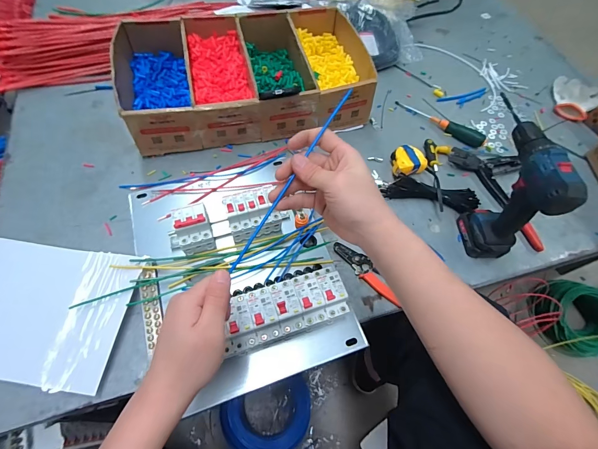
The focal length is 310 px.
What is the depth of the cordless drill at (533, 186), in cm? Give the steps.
Opposite edges: (531, 121), (486, 258)
Physical size ~ 24.5 cm
Apparent size = sqrt((531 - 486)**2 + (258 - 121)**2) = 144 px
Depth = focal length * physical size / apparent size = 310 * 24.5 / 144 = 52.7 cm
